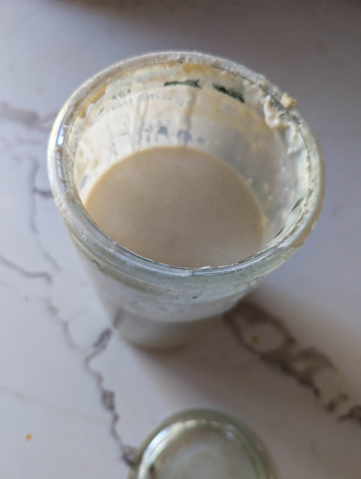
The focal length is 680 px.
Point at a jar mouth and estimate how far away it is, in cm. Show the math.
Position in the image: (145, 264)
Edges: (49, 164), (318, 214)
Span in pixels = √((318 − 49)² + (214 − 164)²) = 274 px
True span ≈ 10.4 cm
Depth = focal length × true span / span in pixels = 680 × 10.4 / 274 = 25.8 cm
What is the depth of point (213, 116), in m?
0.32
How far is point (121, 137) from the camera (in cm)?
32.0
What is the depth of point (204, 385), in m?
0.34
